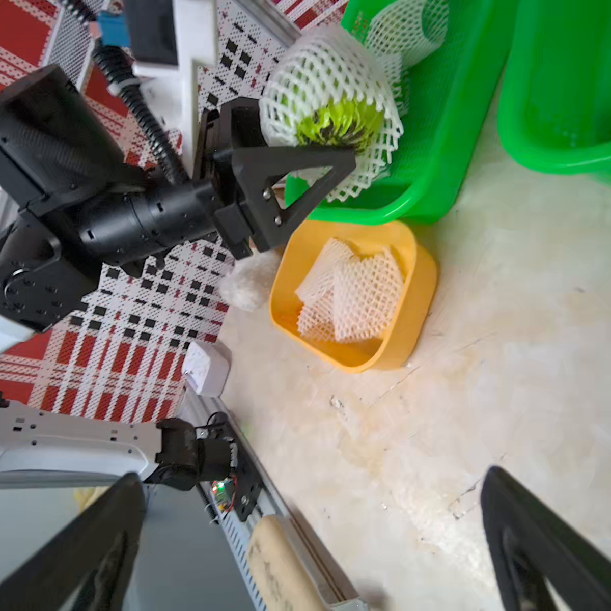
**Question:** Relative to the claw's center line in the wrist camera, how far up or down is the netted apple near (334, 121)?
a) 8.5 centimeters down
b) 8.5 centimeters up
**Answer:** b

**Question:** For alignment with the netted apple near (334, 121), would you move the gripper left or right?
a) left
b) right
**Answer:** b

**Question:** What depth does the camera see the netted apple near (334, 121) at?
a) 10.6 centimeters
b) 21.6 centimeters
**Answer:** b

